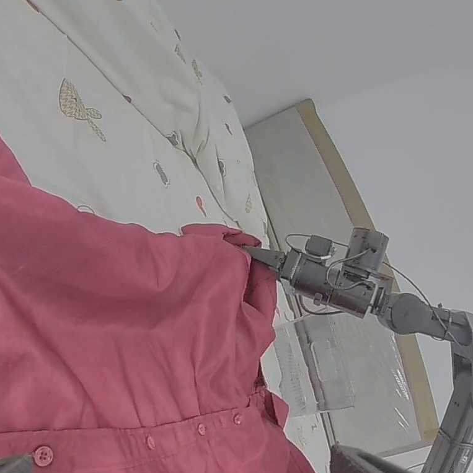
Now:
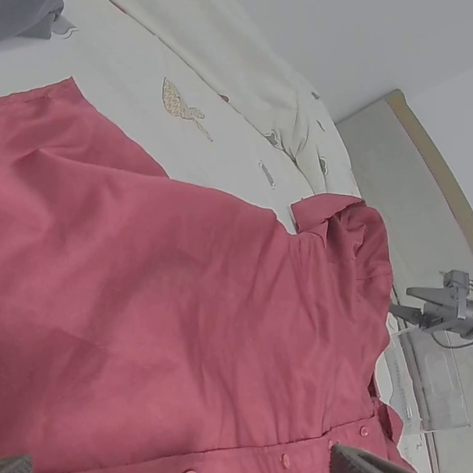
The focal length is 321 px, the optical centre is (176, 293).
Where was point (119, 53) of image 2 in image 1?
[19, 51]
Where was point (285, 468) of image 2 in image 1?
[149, 448]
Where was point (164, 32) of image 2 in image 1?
[74, 29]
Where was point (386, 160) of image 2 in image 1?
[290, 166]
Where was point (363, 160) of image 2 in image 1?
[269, 164]
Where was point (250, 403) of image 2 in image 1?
[112, 389]
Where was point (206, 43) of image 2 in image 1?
[115, 43]
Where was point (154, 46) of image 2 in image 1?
[59, 43]
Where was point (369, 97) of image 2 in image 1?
[282, 105]
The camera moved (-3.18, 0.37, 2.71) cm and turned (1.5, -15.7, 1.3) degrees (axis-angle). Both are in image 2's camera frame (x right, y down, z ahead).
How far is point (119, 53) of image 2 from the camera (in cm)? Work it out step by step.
In image 1: (19, 51)
Lens distortion: too large to triangulate
Estimated depth ≈ 27.1 cm
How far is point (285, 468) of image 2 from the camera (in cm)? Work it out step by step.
In image 1: (149, 448)
Lens distortion: too large to triangulate
Estimated depth ≈ 21.1 cm
